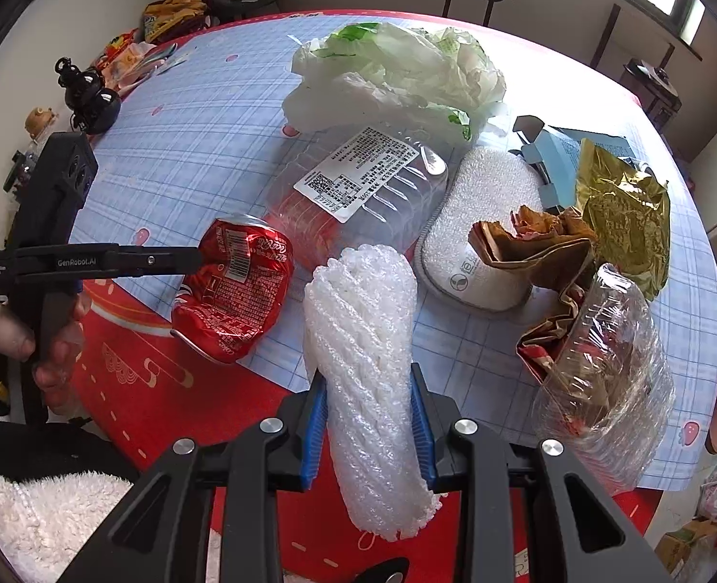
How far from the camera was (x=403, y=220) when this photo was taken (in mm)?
189

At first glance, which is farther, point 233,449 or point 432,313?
point 432,313

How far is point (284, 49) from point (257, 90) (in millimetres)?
132

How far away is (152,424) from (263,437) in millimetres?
221

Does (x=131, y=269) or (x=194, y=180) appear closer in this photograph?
(x=131, y=269)

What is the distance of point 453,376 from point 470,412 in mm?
29

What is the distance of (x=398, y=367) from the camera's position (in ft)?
0.327

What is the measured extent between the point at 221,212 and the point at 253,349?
138 millimetres

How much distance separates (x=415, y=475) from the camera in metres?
0.088

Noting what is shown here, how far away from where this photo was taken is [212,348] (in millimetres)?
166

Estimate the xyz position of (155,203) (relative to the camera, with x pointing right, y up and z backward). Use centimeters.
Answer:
(-23.9, 10.4, -27.6)

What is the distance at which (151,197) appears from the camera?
280mm

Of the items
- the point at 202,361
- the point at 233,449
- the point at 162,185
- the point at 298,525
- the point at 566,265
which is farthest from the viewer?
the point at 162,185

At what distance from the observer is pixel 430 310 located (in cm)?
20.6

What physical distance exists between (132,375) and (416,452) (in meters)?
0.276

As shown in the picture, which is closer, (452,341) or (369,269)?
(369,269)

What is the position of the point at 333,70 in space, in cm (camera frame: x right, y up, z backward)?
(-2.0, 17.3, -18.4)

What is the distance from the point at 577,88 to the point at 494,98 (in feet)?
0.869

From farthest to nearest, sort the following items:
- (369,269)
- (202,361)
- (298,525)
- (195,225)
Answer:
(195,225), (202,361), (298,525), (369,269)

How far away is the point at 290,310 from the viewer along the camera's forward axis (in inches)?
8.59

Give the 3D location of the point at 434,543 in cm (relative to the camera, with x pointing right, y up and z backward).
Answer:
(5.5, -18.5, -15.2)

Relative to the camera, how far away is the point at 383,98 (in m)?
0.174

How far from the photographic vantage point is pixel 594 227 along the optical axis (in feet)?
0.552
